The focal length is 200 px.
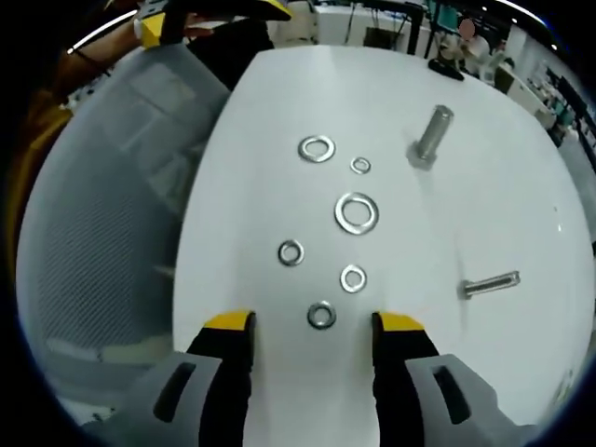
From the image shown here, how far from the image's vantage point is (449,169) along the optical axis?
0.162 metres

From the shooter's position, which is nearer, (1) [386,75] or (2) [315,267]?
(2) [315,267]

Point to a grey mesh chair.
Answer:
(103, 186)

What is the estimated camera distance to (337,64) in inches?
10.48

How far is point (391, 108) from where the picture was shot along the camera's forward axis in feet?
0.666

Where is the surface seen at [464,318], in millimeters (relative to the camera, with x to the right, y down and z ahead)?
(129, 73, 108)

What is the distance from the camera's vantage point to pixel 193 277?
0.139 metres

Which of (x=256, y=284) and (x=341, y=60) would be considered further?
(x=341, y=60)

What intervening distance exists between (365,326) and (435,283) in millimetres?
64

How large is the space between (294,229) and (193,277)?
0.092 metres

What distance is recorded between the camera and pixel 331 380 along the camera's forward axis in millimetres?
104

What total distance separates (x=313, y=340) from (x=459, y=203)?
0.577 feet

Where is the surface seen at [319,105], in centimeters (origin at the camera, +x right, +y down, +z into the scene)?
(1.8, -14.9, 20.8)

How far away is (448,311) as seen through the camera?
113mm

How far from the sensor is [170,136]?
18.1cm

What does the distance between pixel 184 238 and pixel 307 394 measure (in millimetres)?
161

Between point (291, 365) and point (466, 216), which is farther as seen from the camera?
point (466, 216)

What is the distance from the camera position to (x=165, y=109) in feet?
0.541
